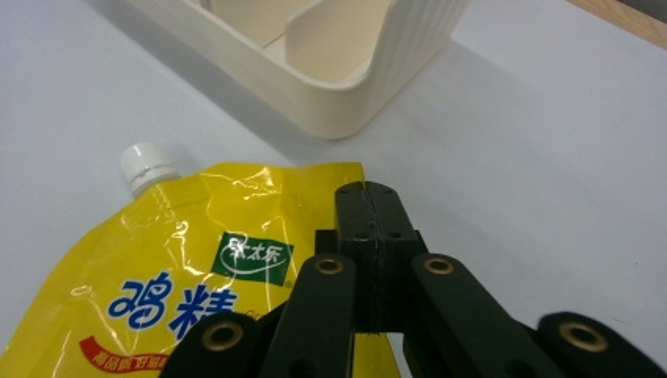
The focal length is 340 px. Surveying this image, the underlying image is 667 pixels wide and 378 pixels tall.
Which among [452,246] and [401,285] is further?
[452,246]

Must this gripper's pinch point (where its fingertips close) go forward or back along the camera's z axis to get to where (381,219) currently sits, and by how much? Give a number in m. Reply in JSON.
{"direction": "back", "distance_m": 0.024}

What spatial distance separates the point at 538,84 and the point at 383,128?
11.0 cm

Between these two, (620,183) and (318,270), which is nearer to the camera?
(318,270)

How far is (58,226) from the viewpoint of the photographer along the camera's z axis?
0.505 ft

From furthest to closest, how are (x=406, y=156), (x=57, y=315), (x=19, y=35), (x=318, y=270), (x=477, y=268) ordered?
(x=19, y=35)
(x=406, y=156)
(x=477, y=268)
(x=57, y=315)
(x=318, y=270)

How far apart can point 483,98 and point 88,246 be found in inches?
8.58

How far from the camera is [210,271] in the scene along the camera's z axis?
0.14 m

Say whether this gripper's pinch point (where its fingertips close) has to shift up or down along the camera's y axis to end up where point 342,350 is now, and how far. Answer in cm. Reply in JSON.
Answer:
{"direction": "down", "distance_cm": 1.7}

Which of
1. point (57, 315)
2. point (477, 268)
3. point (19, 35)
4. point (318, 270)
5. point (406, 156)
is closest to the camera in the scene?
point (318, 270)

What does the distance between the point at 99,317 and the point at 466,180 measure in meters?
0.17

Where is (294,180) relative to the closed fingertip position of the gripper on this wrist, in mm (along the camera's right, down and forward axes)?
(-27, -10, 50)

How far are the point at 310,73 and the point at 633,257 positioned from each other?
0.606 ft

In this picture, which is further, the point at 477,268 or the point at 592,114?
the point at 592,114

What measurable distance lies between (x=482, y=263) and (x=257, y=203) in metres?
0.11

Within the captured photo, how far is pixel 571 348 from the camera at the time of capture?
51 mm

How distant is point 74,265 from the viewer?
0.14m

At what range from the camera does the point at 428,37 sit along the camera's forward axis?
0.18m

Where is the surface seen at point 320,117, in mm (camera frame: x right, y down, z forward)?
(-6, -32, 153)

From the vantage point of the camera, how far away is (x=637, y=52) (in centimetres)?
23.4

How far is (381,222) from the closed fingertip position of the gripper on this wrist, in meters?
0.03

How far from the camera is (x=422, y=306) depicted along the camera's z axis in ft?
0.21

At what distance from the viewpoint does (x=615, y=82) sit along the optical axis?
0.22 metres

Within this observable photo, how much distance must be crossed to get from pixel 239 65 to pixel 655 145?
237mm

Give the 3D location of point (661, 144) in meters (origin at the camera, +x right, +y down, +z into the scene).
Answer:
(0.193, -0.026, 0.199)

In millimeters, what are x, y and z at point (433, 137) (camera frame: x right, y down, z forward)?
(56, -28, 191)

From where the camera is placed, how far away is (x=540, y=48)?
230 mm
